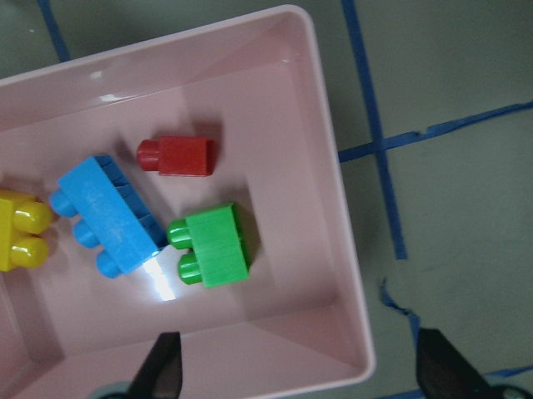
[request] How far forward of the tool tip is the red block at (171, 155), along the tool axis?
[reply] 6.2 inches ahead.
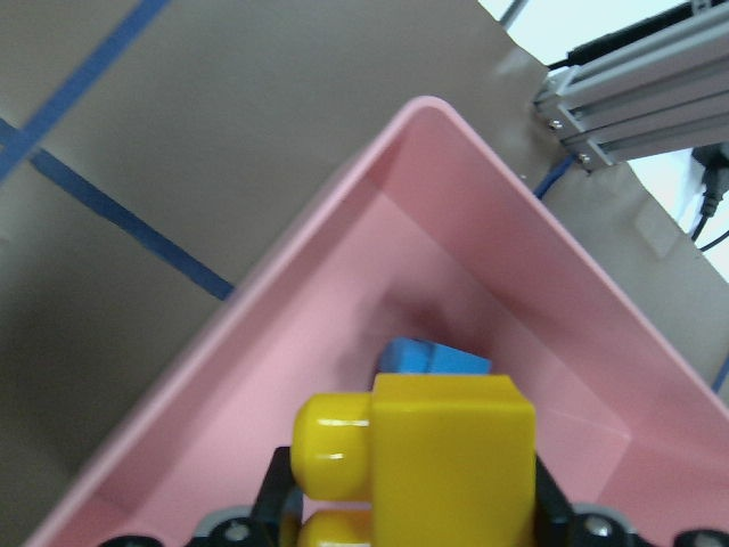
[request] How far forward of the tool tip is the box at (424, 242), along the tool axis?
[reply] 6.2 inches ahead.
